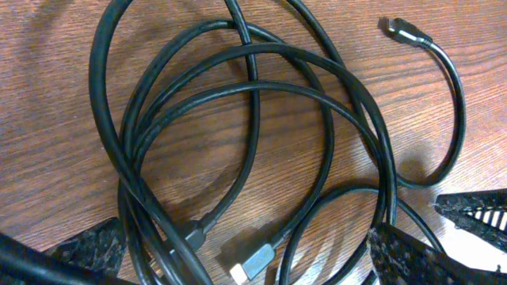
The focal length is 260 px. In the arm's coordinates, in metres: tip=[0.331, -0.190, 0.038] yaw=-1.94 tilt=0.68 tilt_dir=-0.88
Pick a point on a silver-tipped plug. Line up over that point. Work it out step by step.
Silver-tipped plug: pixel (253, 260)
Going straight down, the gripper lands at: (220, 216)
Offset right in the picture ≈ 0.018 m
Offset up in the picture ≈ -0.023 m
Picture right, in the arm's axes = (cos(yaw), sin(yaw)) = (cos(-1.94), sin(-1.94)) = (-0.361, -0.933)
Picture up, in the arm's axes = (-sin(yaw), cos(yaw)) = (0.933, -0.361)
Move = offset right * picture right + offset up * picture up = 0.018 * (-0.361, -0.933) + (-0.023) * (0.933, -0.361) = (-0.028, -0.008) m
Target = tip + move = (0.331, -0.190) + (-0.028, -0.008) = (0.303, -0.198) m
Distance to move = sqrt((-0.028)^2 + (-0.008)^2) = 0.029 m
Lined up before moving (within 0.02 m)? 0.029 >= 0.02, so no
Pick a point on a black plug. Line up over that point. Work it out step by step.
Black plug: pixel (405, 32)
Going straight down, the gripper lands at: (220, 216)
Offset right in the picture ≈ 0.145 m
Offset up in the picture ≈ 0.136 m
Picture right, in the arm's axes = (cos(yaw), sin(yaw)) = (cos(-1.94), sin(-1.94)) = (-0.361, -0.933)
Picture up, in the arm's axes = (-sin(yaw), cos(yaw)) = (0.933, -0.361)
Move = offset right * picture right + offset up * picture up = 0.145 * (-0.361, -0.933) + 0.136 * (0.933, -0.361) = (0.075, -0.184) m
Target = tip + move = (0.331, -0.190) + (0.075, -0.184) = (0.406, -0.374) m
Distance to move = sqrt(0.075^2 + (-0.184)^2) = 0.199 m
Lined up before moving (within 0.02 m)? 0.199 >= 0.02, so no
